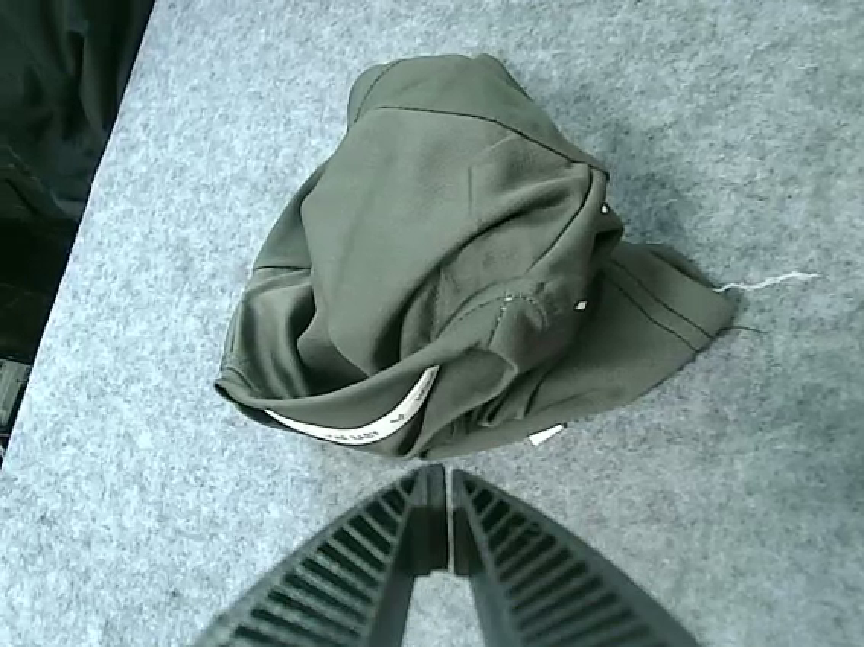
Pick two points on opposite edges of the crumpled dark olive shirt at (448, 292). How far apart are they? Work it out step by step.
Real size ≈ 13.2 cm
Edges: (305, 433), (590, 155)
Size in pixels = √((590 - 305)² + (433 - 155)²) = 398 px
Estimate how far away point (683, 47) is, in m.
0.264
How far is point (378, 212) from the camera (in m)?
0.213
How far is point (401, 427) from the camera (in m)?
0.226
